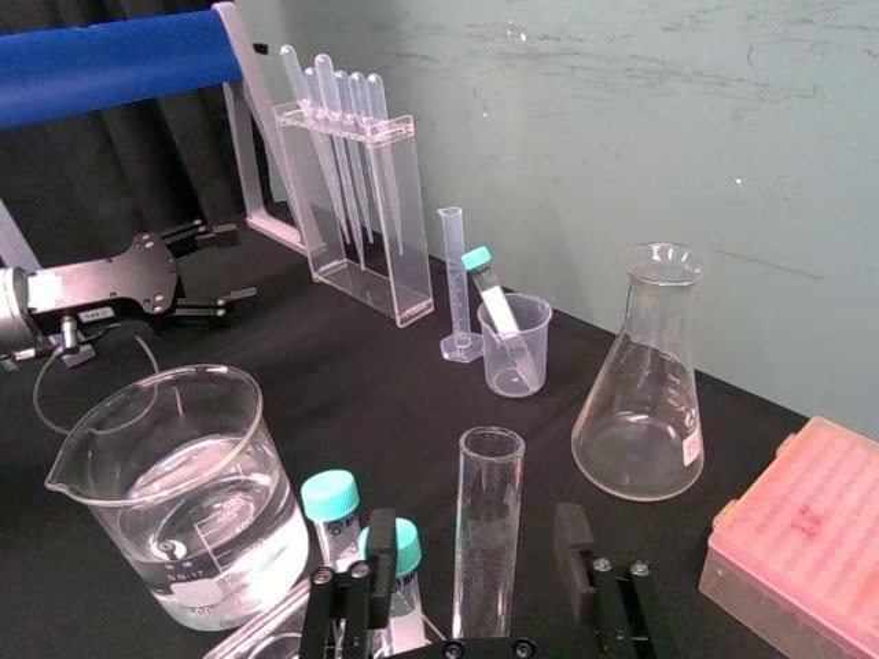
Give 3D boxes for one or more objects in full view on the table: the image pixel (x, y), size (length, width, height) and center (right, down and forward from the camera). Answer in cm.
glass beaker: [636, 435], [6.3, 6.0, 15.5], [12.2, 3.8, 32.0] cm

